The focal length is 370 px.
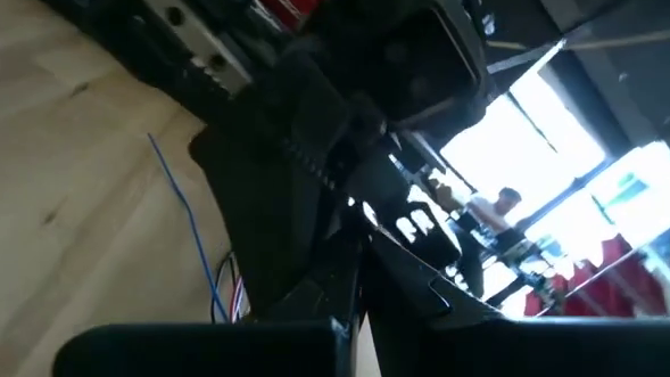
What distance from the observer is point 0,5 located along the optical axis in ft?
0.888

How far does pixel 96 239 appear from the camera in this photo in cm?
19.5

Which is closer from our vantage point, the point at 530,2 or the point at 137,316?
the point at 137,316

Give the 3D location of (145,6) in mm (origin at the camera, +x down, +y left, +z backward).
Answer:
(-64, 67, -125)

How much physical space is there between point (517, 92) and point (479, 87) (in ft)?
10.163

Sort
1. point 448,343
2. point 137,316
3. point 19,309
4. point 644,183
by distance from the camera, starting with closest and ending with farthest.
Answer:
1. point 448,343
2. point 19,309
3. point 137,316
4. point 644,183

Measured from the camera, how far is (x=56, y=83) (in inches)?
10.08

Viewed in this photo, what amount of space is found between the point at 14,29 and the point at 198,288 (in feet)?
0.783

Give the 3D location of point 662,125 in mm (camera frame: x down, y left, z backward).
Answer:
(-483, -2525, -2846)

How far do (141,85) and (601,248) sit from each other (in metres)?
4.082

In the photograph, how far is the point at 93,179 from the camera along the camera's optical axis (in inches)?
8.72

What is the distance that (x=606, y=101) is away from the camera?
2793 millimetres

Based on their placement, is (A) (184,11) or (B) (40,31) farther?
(B) (40,31)

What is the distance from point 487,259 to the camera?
2.660 metres

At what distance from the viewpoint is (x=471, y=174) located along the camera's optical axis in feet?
10.358

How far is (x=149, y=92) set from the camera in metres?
0.343

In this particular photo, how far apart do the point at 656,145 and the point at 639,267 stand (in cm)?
120.8

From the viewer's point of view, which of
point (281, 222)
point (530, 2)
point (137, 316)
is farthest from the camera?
point (530, 2)

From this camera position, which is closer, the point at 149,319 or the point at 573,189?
the point at 149,319

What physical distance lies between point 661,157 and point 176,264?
3905mm

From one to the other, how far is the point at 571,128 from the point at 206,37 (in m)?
3.443

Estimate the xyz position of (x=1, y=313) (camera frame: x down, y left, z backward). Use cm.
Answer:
(4.9, 13.2, -14.1)

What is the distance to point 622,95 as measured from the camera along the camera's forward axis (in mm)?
2763
